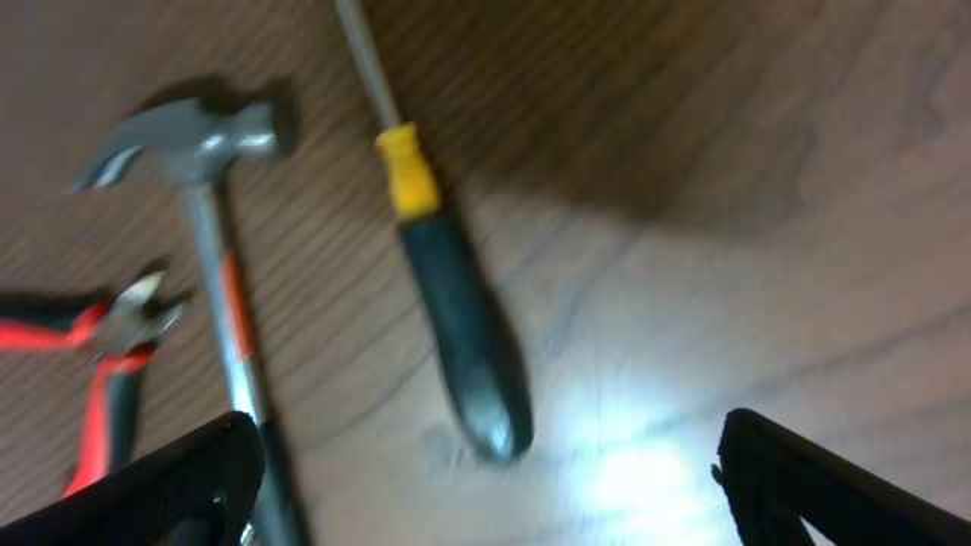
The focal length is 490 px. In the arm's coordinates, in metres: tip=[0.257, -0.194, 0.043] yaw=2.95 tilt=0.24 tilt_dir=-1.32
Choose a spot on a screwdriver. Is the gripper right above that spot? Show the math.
Screwdriver: at (483, 373)
Spot straight below the gripper: (497, 365)
Gap right in the picture ~ -0.005 m
Gap up in the picture ~ -0.003 m
Picture right, in the arm's axes = (cos(yaw), sin(yaw)) = (cos(2.95), sin(2.95)) = (-0.982, 0.190)
Picture up, in the arm's axes = (-sin(yaw), cos(yaw)) = (-0.190, -0.982)
Move = gap right * picture right + gap up * picture up = -0.005 * (-0.982, 0.190) + (-0.003) * (-0.190, -0.982) = (0.005, 0.002) m
Target = tip + move = (0.257, -0.194) + (0.005, 0.002) = (0.262, -0.192) m
Length of the move = sqrt(0.005**2 + 0.002**2) = 0.005 m
Lined up (within 0.02 m)? 0.005 < 0.02, so yes
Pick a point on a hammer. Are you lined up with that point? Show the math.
Hammer: at (201, 138)
Spot straight below the gripper: (497, 365)
Gap right in the picture ~ -0.081 m
Gap up in the picture ~ 0.061 m
Picture right, in the arm's axes = (cos(yaw), sin(yaw)) = (cos(2.95), sin(2.95)) = (-0.982, 0.190)
Picture up, in the arm's axes = (-sin(yaw), cos(yaw)) = (-0.190, -0.982)
Move = gap right * picture right + gap up * picture up = -0.081 * (-0.982, 0.190) + 0.061 * (-0.190, -0.982) = (0.068, -0.075) m
Target = tip + move = (0.257, -0.194) + (0.068, -0.075) = (0.325, -0.269) m
Length of the move = sqrt(0.068**2 + (-0.075)**2) = 0.101 m
Lined up (within 0.02 m)? 0.101 >= 0.02, so no
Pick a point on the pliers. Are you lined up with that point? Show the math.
Pliers: at (96, 323)
Spot straight below the gripper: (497, 365)
Gap right in the picture ~ -0.131 m
Gap up in the picture ~ 0.003 m
Picture right, in the arm's axes = (cos(yaw), sin(yaw)) = (cos(2.95), sin(2.95)) = (-0.982, 0.190)
Picture up, in the arm's axes = (-sin(yaw), cos(yaw)) = (-0.190, -0.982)
Move = gap right * picture right + gap up * picture up = -0.131 * (-0.982, 0.190) + 0.003 * (-0.190, -0.982) = (0.128, -0.028) m
Target = tip + move = (0.257, -0.194) + (0.128, -0.028) = (0.385, -0.222) m
Length of the move = sqrt(0.128**2 + (-0.028)**2) = 0.131 m
Lined up (within 0.02 m)? 0.131 >= 0.02, so no
